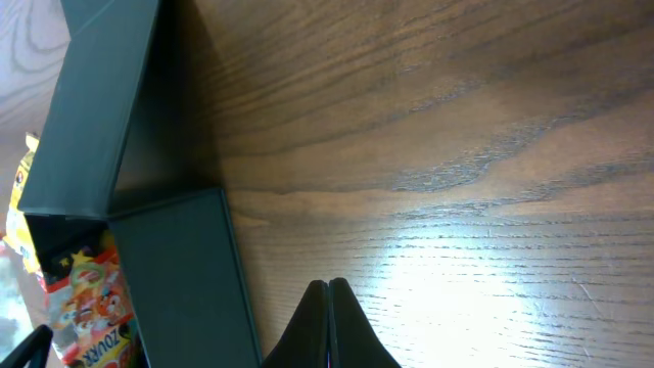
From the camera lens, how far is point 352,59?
16.6 centimetres

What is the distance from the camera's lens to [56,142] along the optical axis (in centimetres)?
26.6

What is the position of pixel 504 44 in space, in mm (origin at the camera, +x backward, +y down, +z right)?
(-127, -53, 70)

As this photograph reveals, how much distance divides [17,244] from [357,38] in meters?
0.562

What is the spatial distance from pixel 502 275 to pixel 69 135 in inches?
11.92

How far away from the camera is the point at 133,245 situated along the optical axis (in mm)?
197

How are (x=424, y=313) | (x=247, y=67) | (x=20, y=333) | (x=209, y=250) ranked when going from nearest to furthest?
1. (x=424, y=313)
2. (x=247, y=67)
3. (x=209, y=250)
4. (x=20, y=333)

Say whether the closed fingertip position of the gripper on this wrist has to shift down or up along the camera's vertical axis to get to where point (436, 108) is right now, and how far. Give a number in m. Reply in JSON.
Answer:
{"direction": "up", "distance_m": 0.068}

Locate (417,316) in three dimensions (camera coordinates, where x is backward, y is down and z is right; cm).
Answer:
(-17.6, 7.1, 5.0)

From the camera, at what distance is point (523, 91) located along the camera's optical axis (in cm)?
12.7

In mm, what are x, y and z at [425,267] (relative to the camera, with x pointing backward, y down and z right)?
(-167, 43, 51)

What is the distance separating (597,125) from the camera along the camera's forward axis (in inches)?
4.59

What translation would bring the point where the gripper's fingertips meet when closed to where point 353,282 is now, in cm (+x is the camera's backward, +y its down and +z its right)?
(-10.2, 2.5, 1.8)

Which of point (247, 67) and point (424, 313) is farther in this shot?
point (247, 67)

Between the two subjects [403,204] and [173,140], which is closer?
[403,204]

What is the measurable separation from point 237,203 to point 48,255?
0.680 ft

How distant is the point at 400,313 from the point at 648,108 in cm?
13.8

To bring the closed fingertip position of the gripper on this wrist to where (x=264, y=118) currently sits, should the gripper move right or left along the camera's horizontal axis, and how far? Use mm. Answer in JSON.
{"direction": "left", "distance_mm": 37}

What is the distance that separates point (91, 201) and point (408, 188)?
0.184 metres

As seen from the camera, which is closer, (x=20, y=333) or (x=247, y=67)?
(x=247, y=67)

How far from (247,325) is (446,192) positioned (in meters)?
0.189

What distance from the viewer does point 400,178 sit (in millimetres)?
165

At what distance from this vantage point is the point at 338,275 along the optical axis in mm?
202

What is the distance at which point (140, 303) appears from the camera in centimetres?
19.9

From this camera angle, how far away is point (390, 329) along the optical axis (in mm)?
189

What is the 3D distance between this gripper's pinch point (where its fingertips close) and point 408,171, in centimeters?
8.8

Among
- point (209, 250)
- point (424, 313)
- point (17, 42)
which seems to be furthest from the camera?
point (17, 42)
